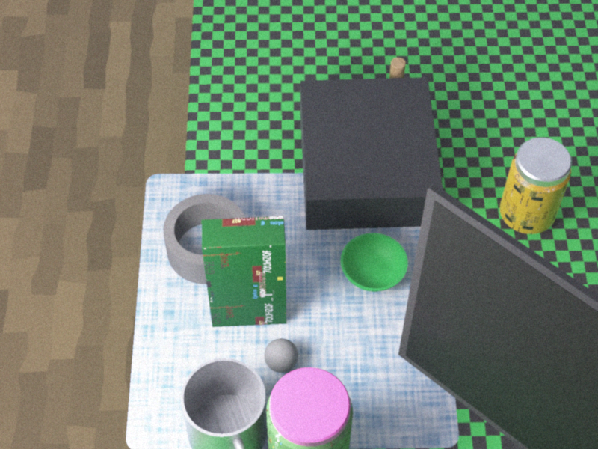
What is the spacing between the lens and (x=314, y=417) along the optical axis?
112.0 centimetres

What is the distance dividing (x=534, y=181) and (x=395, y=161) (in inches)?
6.89

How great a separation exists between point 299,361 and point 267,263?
0.507ft

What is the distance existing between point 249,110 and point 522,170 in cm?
39.9

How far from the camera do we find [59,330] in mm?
2161

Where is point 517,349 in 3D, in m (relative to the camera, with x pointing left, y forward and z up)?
(-0.199, 1.005, -0.114)

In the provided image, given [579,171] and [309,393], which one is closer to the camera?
[309,393]

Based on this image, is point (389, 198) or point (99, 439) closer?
point (389, 198)

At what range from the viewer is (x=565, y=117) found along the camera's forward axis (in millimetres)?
1506

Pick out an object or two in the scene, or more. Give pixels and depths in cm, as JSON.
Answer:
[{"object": "jar", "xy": [536, 185], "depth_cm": 131.8}]

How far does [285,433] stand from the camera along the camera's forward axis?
1112 millimetres

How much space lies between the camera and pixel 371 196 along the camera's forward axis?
1.348 metres

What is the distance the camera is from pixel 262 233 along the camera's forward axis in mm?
1186

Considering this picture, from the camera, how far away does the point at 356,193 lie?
4.432ft

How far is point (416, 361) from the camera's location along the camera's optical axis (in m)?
1.170

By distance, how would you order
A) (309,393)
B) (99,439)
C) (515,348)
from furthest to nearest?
(99,439), (309,393), (515,348)

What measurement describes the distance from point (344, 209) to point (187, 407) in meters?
0.319

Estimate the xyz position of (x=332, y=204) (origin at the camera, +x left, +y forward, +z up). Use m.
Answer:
(-0.041, 1.356, 0.024)
